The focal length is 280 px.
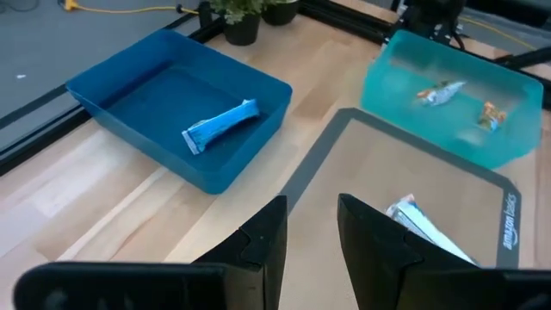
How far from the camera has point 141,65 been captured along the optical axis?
445 millimetres

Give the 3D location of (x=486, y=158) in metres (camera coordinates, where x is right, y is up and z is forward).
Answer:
(0.315, 0.000, 0.416)

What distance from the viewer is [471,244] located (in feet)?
1.150

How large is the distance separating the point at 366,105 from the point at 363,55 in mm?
168

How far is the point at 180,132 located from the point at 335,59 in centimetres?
34.4

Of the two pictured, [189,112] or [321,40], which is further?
[321,40]

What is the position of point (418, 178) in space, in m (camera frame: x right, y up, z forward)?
(0.206, -0.031, 0.406)

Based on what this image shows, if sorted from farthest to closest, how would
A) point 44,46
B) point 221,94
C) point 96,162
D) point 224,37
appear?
point 44,46
point 224,37
point 221,94
point 96,162

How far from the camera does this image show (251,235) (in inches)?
2.77

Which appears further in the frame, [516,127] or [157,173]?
[516,127]

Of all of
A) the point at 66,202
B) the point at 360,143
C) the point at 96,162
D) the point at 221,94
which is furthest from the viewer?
the point at 221,94

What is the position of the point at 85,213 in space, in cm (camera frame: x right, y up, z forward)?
(-23.1, -6.6, 33.1)

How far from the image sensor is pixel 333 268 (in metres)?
0.319

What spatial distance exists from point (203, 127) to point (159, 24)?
2207 mm

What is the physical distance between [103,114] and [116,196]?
0.104m

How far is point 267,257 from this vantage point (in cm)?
6.1

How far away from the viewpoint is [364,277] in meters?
0.078

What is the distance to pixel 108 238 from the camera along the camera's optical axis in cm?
31.6

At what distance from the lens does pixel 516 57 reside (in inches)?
19.51

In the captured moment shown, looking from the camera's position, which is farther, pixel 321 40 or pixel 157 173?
pixel 321 40

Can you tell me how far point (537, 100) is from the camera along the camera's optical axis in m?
0.437

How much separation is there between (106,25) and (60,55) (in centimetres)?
43.7

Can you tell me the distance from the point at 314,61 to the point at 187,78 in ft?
0.817
